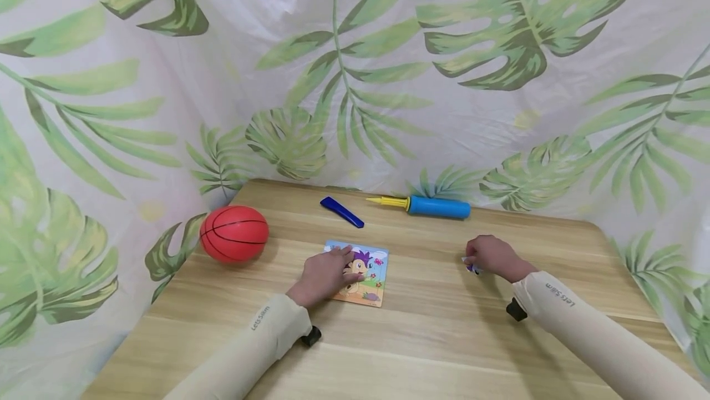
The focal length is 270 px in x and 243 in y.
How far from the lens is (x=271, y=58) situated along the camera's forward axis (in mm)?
461

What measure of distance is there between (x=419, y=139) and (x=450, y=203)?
21.3cm

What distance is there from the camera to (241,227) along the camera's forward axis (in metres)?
0.526

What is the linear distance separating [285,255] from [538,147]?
628mm

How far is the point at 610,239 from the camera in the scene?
70.4 centimetres

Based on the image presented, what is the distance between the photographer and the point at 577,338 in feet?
1.265

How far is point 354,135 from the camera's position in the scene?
62.0 cm

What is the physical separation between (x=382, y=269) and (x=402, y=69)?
0.456m

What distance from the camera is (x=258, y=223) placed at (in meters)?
0.555

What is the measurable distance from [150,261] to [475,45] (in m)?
0.729

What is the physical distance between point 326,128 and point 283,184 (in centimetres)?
26.1

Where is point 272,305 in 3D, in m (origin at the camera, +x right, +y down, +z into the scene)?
(-0.150, 0.184, 0.423)

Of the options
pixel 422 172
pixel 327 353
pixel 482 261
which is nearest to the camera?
pixel 327 353

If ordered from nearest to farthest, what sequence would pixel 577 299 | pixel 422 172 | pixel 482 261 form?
pixel 577 299 < pixel 482 261 < pixel 422 172

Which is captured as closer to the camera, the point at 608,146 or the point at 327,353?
the point at 327,353

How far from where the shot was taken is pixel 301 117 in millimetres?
573

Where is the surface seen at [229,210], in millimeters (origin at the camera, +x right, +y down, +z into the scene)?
(-266, 22, 519)

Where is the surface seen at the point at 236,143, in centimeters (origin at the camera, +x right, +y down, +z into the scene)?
(-33.5, -16.2, 68.7)

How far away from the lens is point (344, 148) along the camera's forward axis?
657 mm

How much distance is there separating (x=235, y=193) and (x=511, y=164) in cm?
72.7

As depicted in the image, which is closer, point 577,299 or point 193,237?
point 577,299

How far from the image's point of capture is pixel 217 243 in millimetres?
508
